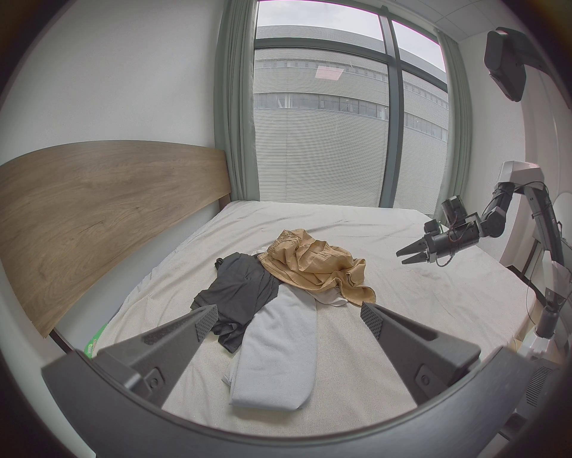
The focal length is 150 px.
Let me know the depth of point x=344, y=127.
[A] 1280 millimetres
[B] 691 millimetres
A
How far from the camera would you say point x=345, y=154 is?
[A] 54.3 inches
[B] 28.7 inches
A
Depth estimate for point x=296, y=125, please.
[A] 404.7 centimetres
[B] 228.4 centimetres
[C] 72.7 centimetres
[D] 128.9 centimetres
D
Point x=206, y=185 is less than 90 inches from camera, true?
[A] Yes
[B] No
A
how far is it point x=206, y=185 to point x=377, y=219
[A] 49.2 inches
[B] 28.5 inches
A
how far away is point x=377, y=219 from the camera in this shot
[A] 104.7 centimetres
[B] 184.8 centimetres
A
